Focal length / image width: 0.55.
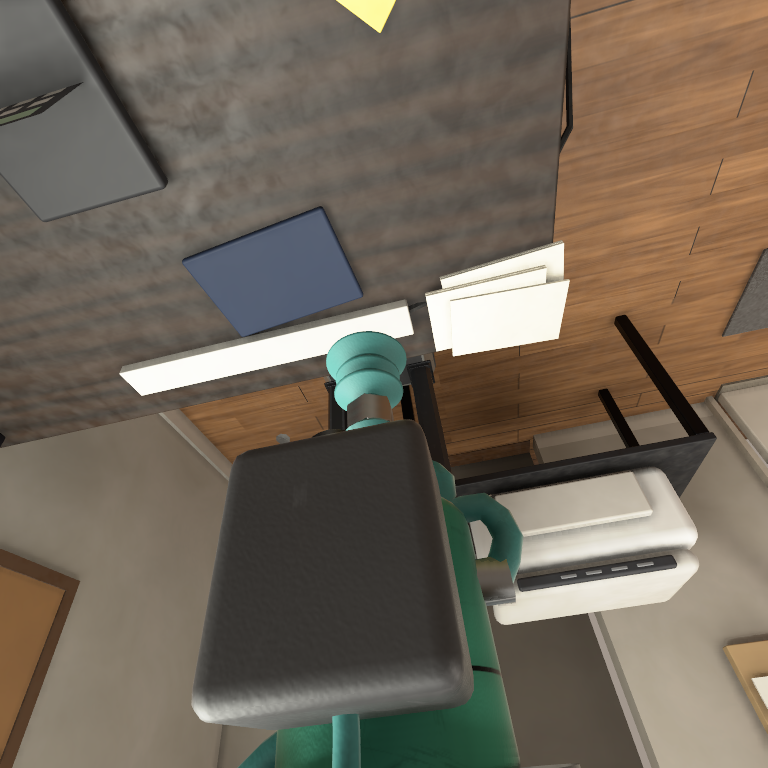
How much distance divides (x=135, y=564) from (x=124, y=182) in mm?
1618

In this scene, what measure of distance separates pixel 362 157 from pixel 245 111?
0.180 meters

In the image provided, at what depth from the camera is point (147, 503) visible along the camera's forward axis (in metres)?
1.890

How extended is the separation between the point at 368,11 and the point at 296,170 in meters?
0.229

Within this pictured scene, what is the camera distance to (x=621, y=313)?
6.550 ft

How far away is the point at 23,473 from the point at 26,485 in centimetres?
3.9

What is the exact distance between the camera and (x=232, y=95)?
61.3 centimetres

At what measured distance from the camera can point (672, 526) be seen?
145.4 centimetres

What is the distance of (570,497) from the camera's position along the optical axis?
155.1 centimetres

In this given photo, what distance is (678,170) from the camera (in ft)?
4.980

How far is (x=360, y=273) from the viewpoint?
84.8 centimetres

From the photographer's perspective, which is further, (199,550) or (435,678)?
(199,550)

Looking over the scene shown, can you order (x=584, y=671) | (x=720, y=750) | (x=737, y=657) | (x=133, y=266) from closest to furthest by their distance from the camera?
(x=133, y=266), (x=720, y=750), (x=737, y=657), (x=584, y=671)

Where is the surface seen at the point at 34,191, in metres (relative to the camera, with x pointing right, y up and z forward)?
(-0.531, 0.292, 0.660)

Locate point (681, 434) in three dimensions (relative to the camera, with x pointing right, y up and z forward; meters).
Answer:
(1.697, -0.288, 2.479)

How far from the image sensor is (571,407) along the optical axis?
2.508m

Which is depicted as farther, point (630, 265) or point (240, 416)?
point (240, 416)

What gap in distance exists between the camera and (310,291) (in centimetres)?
85.1

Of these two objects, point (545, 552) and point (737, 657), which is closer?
point (545, 552)

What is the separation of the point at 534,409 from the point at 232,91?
2.239 meters

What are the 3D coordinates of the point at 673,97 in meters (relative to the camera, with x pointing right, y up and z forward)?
(0.896, 0.886, 1.344)

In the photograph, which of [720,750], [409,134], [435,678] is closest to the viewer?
[435,678]

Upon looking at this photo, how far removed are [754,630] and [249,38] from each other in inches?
104.21
